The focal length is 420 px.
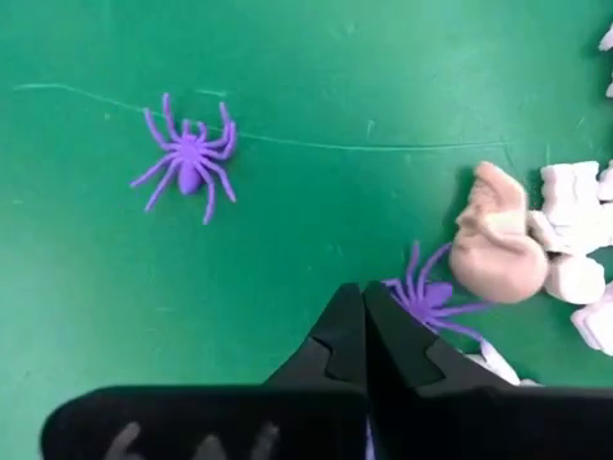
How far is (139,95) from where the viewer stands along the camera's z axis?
119mm

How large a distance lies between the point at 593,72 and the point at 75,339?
0.16 meters

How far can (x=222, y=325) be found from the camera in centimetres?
12.0

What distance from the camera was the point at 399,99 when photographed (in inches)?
4.29

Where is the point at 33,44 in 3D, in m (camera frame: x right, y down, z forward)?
(-0.079, -0.054, 0.123)

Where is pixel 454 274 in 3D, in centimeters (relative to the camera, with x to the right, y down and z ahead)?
(3.9, 1.2, 10.8)

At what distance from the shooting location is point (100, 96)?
0.12 meters

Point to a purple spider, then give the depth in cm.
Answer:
[424, 303], 11.1 cm

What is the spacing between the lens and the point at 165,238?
4.76 inches

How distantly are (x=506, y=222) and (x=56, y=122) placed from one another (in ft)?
0.42

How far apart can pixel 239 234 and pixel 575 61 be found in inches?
3.89

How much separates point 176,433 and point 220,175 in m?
0.09

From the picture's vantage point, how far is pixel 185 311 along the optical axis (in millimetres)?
121

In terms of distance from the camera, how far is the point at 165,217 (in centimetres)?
12.1

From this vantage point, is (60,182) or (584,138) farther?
(60,182)

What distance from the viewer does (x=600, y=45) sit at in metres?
0.10
